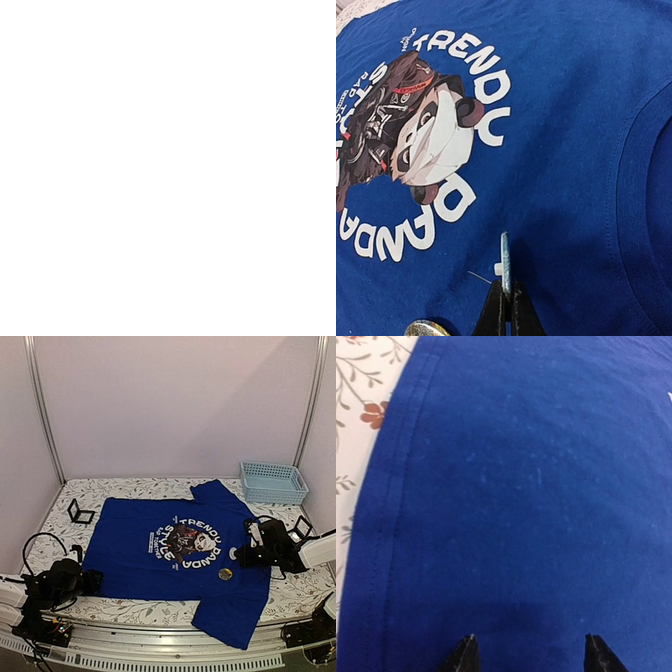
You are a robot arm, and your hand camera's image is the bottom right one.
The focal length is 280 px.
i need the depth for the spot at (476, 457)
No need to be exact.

13 cm

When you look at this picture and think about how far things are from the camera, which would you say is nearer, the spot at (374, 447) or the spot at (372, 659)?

the spot at (372, 659)

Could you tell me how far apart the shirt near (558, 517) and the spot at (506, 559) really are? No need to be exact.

3 cm

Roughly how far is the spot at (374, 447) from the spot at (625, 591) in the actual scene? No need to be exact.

14 cm

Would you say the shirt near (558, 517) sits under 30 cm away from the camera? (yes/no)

yes

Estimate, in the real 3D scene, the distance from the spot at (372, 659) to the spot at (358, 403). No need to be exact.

12 cm

